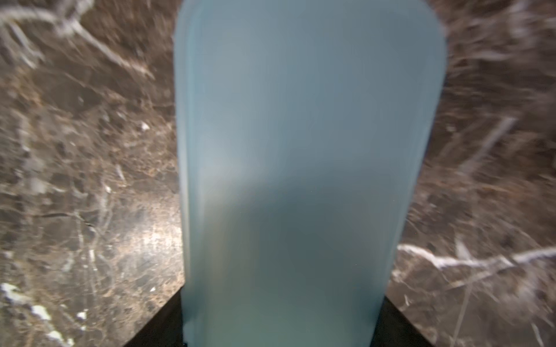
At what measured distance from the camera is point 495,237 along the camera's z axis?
0.130m

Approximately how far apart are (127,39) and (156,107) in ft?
0.114

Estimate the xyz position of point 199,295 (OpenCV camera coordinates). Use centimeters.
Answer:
(-4.7, 6.7, 12.0)

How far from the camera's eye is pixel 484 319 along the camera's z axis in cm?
14.3

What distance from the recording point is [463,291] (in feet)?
0.452

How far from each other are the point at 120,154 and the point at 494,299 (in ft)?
0.881

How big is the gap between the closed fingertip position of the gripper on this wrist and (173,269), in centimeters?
7.9

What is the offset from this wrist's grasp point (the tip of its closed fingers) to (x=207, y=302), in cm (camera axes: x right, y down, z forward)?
(-4.1, 1.8, 2.1)

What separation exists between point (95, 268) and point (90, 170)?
0.063 metres

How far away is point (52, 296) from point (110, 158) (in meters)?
0.105

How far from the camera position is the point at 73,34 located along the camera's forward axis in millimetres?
104

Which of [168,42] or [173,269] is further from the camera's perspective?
[173,269]

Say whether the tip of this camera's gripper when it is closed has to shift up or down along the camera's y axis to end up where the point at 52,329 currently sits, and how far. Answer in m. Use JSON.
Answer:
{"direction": "down", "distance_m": 0.051}

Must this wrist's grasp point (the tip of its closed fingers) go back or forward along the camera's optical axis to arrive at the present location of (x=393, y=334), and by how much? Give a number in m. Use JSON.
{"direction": "back", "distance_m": 0.031}

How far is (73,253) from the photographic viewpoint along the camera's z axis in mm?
129

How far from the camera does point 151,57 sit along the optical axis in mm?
107

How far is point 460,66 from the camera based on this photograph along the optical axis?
110 mm

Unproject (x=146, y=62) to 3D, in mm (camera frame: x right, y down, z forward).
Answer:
(-71, -60, 107)

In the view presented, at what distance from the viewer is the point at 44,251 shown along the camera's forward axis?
0.420ft

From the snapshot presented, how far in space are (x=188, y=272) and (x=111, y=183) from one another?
71mm

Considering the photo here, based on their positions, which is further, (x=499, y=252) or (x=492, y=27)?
(x=499, y=252)

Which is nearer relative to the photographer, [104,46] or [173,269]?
[104,46]

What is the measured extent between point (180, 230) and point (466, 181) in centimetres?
18.4

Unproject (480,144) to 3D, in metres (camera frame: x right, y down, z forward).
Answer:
(0.125, -0.019, 0.118)

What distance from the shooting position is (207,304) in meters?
0.116
